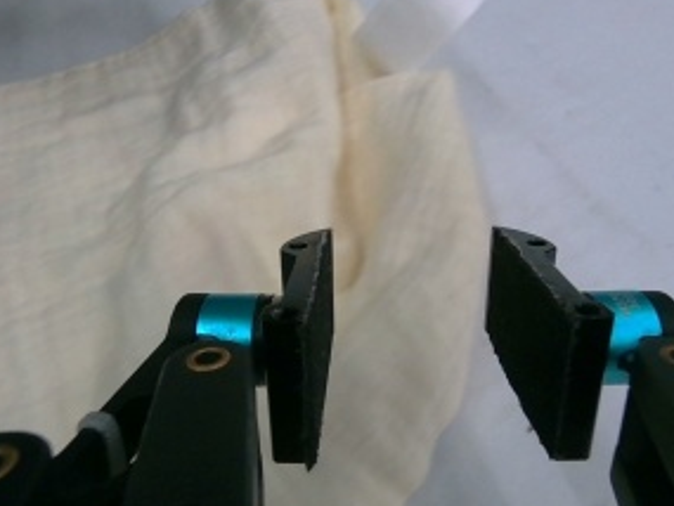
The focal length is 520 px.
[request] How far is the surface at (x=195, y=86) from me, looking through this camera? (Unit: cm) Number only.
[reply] 24.5
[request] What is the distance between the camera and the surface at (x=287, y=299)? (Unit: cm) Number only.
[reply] 8.0
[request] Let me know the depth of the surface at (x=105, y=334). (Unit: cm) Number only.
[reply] 19.2
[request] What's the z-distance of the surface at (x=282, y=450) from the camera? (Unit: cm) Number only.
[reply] 7.8
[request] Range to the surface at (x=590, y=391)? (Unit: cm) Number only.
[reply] 7.3
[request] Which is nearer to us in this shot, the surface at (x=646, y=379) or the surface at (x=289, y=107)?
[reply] surface at (x=646, y=379)
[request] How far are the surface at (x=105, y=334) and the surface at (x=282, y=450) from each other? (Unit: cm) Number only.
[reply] 13.7
